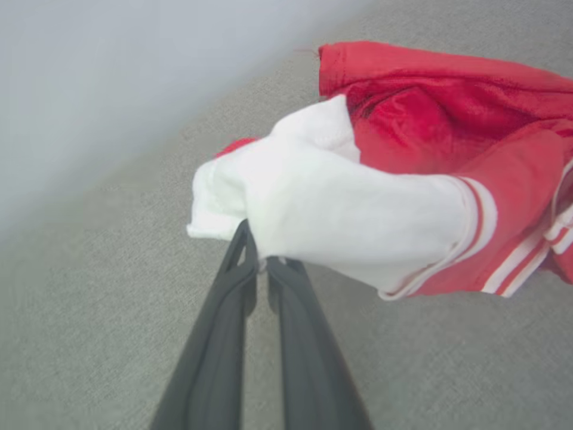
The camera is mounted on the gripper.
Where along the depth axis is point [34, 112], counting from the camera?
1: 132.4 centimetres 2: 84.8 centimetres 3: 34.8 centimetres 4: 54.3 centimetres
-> 3: 34.8 centimetres
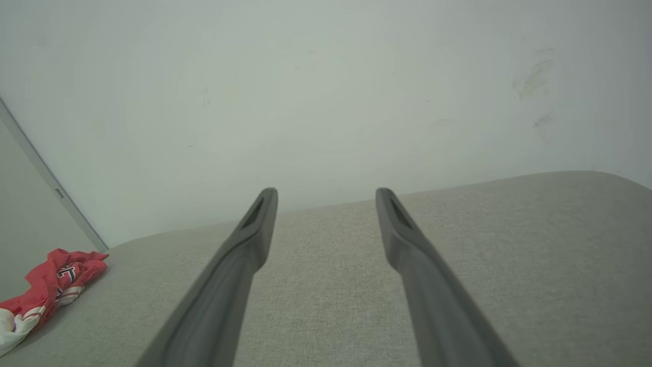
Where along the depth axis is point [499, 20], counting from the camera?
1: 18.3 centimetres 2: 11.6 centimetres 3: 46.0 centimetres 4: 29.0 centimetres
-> 3: 46.0 centimetres
